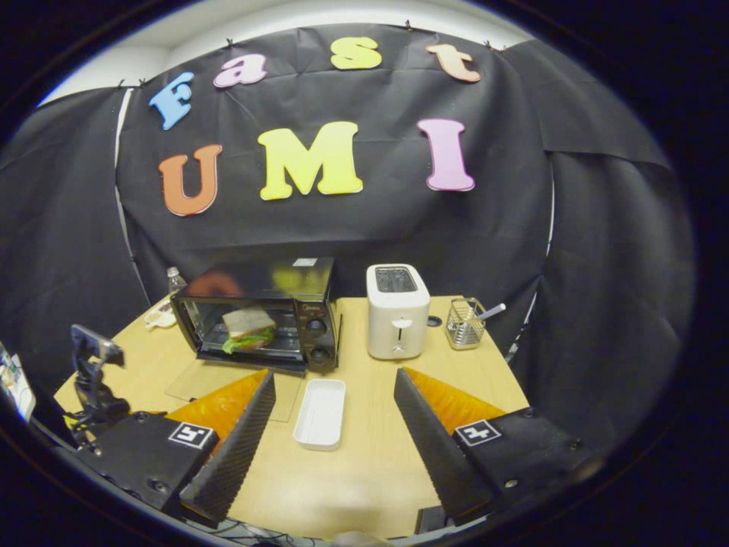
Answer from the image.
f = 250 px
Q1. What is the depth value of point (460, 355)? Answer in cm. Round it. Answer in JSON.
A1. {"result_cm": 50}

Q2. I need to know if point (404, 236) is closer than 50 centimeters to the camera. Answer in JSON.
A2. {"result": false}

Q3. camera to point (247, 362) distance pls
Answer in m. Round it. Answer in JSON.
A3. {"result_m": 0.44}

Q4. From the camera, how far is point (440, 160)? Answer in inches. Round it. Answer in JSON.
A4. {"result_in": 28}

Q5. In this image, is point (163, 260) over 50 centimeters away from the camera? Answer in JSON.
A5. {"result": true}

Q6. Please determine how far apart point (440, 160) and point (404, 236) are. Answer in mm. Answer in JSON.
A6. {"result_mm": 335}

